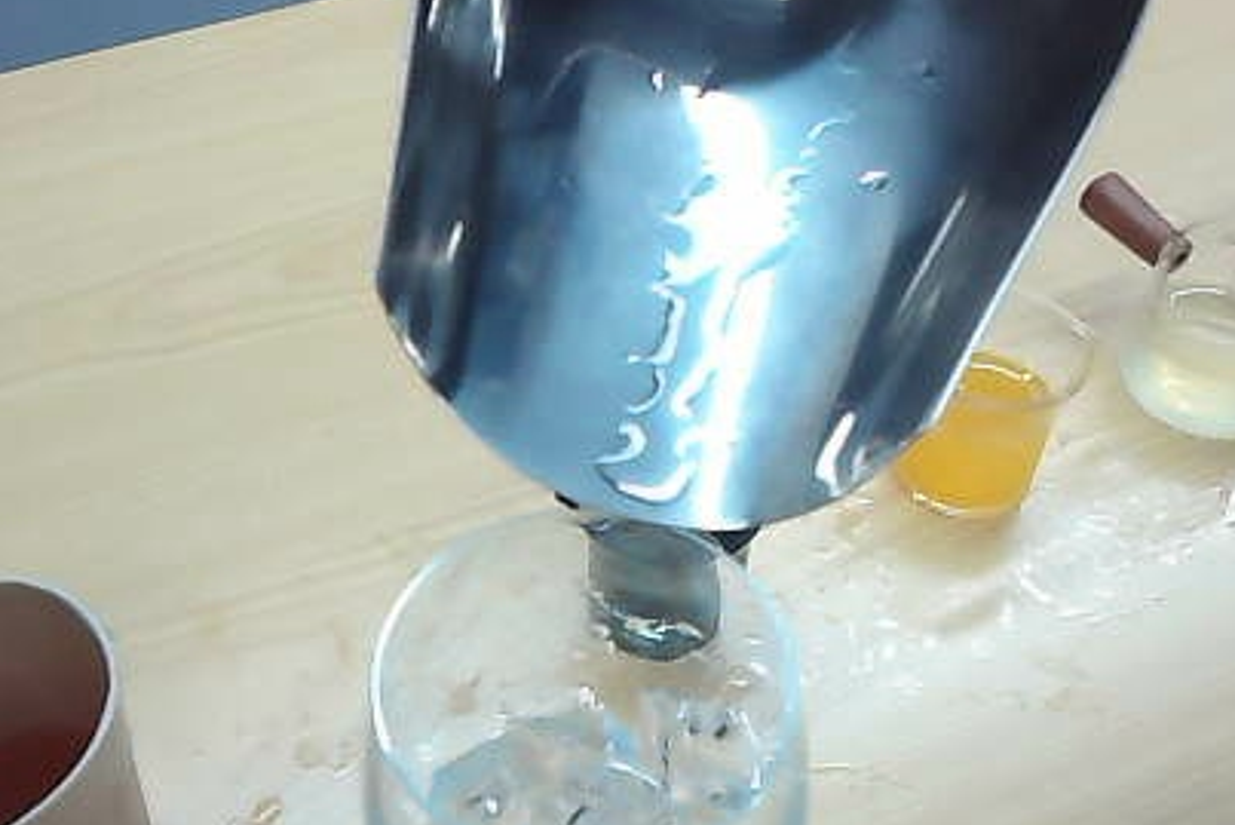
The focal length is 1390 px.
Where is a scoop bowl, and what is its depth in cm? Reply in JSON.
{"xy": [764, 99], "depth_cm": 22.1}
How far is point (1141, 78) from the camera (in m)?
0.665
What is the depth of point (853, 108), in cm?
22.0
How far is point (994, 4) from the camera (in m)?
0.220
